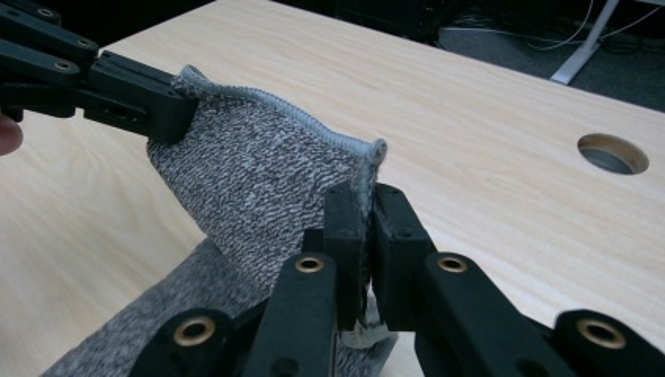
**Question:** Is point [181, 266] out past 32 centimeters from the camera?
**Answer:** No

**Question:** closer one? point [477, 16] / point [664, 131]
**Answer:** Point [664, 131]

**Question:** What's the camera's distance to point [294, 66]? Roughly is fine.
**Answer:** Approximately 39 centimeters

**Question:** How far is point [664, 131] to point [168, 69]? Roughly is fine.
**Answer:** Approximately 50 centimeters

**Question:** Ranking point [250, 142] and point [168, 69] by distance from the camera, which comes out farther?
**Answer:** Point [168, 69]

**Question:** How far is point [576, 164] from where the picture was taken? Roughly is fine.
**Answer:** Approximately 27 centimeters

